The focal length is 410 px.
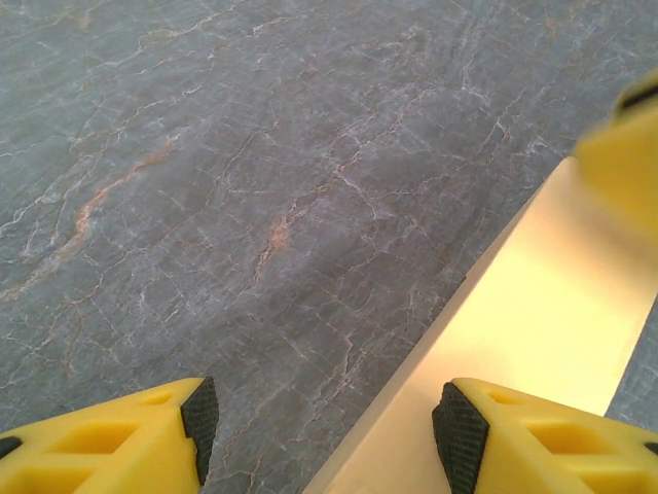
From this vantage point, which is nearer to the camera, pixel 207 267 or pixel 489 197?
pixel 207 267

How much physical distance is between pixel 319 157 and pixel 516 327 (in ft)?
0.623

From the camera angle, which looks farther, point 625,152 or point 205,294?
point 205,294

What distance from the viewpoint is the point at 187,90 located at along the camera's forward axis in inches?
11.70

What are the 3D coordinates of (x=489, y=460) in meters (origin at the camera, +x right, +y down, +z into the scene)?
(0.028, 0.036, 0.069)

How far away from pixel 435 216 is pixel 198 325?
15.7 centimetres

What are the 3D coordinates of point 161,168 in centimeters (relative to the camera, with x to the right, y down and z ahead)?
(-10.4, -5.1, 25.8)

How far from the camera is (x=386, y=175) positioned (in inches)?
10.75

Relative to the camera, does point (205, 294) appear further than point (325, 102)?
No

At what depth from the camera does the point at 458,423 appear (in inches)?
3.28

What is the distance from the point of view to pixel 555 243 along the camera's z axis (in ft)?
0.421

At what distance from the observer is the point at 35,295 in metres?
0.207

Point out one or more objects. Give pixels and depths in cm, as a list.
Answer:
- box [540,319]: 11.6 cm

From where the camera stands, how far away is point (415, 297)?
228 mm

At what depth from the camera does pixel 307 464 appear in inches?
7.09

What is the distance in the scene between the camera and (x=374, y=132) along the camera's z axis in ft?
0.963

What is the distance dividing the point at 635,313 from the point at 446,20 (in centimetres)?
35.3

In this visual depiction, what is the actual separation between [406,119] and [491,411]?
0.265 metres
